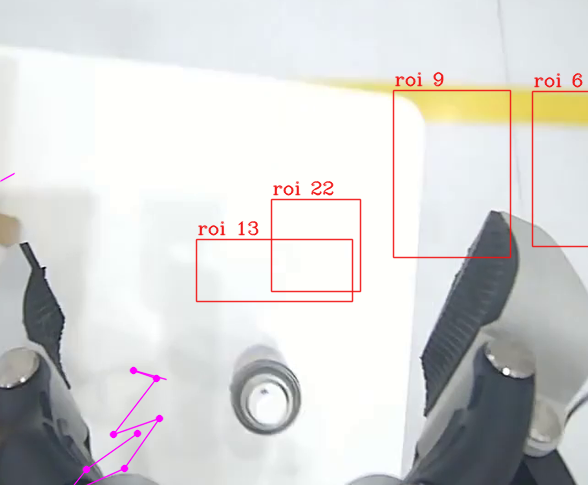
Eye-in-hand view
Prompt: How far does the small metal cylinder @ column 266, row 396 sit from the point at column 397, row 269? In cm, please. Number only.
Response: 17.1

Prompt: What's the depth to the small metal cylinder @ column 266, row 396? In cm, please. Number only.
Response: 26.1

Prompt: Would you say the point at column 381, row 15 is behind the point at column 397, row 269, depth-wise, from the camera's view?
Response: yep

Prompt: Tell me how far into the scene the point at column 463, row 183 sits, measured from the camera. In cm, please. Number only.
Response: 103.0

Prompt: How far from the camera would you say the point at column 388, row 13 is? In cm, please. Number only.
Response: 106.0

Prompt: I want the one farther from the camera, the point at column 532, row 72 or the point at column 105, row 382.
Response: point at column 532, row 72

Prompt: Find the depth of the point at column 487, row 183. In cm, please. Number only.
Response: 103.5

